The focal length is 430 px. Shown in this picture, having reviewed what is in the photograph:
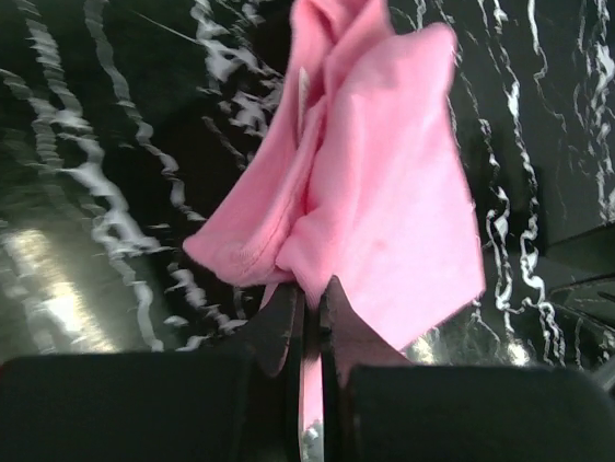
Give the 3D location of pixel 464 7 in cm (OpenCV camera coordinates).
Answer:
(11.7, -16.7, 31.0)

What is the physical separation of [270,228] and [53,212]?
0.484 ft

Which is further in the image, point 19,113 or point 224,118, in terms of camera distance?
point 224,118

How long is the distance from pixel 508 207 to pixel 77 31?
1.147ft

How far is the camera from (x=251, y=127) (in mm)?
265

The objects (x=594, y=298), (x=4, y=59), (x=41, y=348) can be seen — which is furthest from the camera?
(x=594, y=298)

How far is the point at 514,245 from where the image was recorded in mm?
396

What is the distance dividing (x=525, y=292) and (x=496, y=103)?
0.193 m

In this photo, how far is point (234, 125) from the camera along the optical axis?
0.260 m

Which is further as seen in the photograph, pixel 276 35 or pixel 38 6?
pixel 276 35

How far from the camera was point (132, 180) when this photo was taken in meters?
0.244

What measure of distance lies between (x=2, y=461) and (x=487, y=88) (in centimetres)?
37.3

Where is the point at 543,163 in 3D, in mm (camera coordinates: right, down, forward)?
(219, -63, 387)

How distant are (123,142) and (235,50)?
0.275 feet

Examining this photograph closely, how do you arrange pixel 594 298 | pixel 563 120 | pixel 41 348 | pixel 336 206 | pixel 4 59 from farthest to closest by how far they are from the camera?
pixel 563 120 → pixel 594 298 → pixel 41 348 → pixel 4 59 → pixel 336 206

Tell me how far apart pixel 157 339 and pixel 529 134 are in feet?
1.129

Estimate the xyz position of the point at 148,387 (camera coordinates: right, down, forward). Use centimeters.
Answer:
(-1.4, 1.3, 3.7)

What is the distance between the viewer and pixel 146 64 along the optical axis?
23.3cm

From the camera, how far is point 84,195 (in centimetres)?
23.5

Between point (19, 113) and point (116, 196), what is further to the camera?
point (116, 196)

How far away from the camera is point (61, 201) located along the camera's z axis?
0.231 m

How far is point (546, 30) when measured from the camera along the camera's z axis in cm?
35.1

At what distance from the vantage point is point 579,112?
392 mm
